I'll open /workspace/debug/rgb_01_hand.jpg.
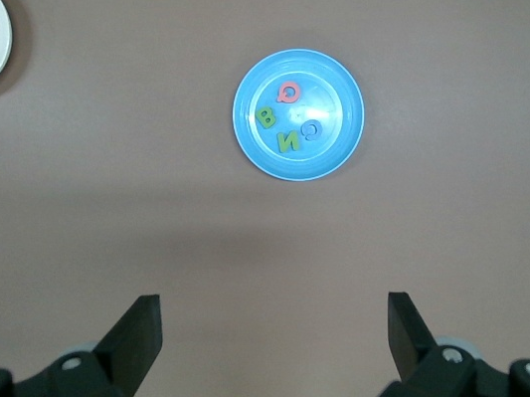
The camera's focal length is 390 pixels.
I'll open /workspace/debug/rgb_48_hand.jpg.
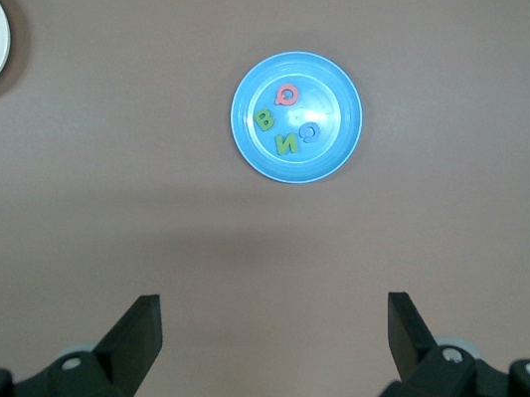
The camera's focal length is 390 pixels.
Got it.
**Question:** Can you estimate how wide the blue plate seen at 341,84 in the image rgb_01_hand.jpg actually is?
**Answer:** about 7.8 inches

